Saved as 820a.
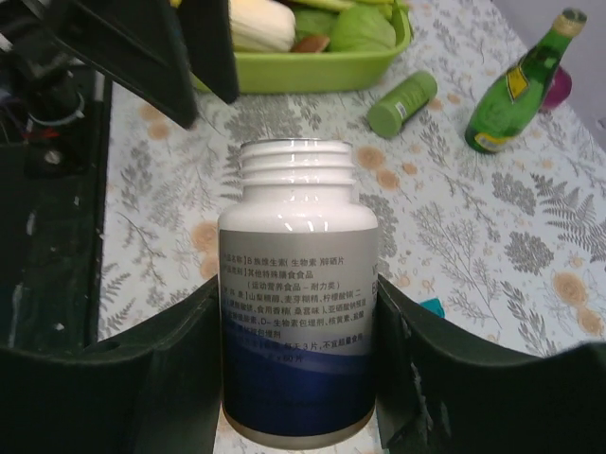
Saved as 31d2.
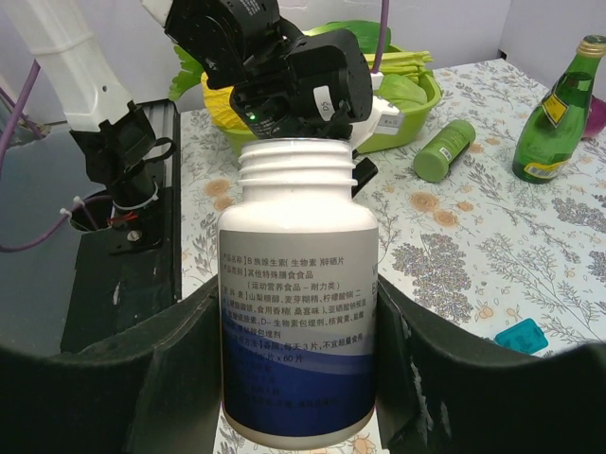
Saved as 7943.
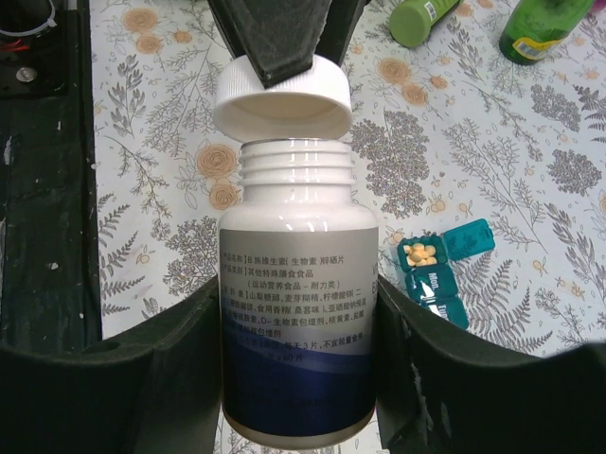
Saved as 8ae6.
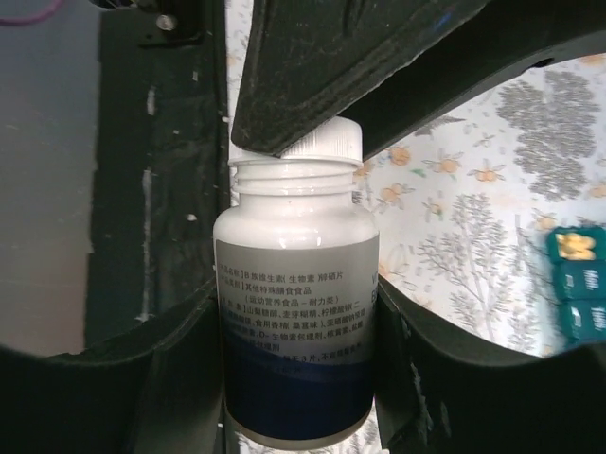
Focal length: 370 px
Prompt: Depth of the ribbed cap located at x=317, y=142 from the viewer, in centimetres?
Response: 9.4

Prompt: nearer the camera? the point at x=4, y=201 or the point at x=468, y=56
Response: point at x=468, y=56

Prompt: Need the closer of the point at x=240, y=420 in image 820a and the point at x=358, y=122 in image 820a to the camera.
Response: point at x=240, y=420 in image 820a

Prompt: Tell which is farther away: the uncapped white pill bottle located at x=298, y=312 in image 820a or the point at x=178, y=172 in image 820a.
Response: point at x=178, y=172 in image 820a

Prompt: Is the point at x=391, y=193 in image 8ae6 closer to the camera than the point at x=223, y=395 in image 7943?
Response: no

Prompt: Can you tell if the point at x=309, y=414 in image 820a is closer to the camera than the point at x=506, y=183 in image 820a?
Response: yes

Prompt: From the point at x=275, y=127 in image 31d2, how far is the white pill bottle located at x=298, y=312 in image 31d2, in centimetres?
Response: 26.4

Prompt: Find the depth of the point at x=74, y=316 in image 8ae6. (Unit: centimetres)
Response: 31.9

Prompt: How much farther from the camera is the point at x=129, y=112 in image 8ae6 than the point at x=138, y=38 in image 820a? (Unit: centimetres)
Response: 17.6

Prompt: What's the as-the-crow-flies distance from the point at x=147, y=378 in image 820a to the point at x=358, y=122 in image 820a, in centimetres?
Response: 51.3

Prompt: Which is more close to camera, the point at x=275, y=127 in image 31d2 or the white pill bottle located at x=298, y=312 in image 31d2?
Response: white pill bottle located at x=298, y=312 in image 31d2

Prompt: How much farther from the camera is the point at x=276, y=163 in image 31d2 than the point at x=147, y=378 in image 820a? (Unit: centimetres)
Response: 3.6

